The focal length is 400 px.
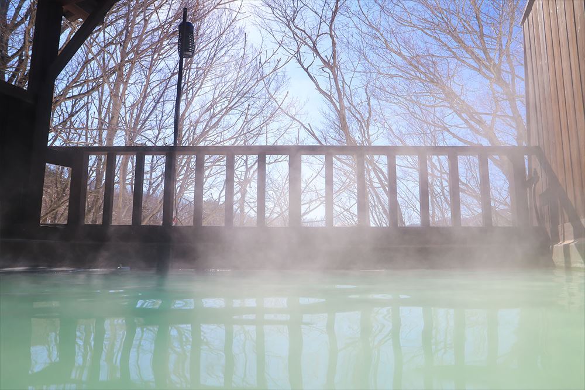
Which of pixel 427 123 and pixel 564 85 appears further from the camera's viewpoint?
pixel 427 123

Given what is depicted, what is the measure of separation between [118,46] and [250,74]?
6.86 feet

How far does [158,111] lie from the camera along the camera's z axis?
21.2 ft

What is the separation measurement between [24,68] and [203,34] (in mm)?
2882

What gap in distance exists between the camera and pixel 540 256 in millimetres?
3252

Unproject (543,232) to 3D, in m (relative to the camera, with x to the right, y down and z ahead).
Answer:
(2.09, 0.31, 3.30)

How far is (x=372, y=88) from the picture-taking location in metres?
6.99

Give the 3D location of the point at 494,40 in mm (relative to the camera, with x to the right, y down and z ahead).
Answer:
(3162, -2423, 6219)

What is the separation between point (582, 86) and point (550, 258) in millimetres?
1364

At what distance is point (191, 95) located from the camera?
6.67 m

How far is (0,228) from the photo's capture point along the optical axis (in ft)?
9.68

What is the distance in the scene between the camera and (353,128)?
727cm

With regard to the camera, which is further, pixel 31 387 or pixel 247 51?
pixel 247 51

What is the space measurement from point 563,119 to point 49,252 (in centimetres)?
411

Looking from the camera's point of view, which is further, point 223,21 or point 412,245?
point 223,21

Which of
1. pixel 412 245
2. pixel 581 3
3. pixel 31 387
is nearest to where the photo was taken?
pixel 31 387

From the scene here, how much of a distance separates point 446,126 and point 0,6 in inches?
235

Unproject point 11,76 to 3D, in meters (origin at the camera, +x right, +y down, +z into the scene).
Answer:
(-2.87, -1.21, 4.05)

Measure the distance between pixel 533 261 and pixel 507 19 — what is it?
4423 mm

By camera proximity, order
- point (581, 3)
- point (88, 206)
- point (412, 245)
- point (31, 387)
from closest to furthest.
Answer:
point (31, 387) → point (581, 3) → point (412, 245) → point (88, 206)

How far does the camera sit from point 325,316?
114 centimetres

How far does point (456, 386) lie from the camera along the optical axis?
649mm

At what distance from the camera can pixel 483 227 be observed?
3309 mm
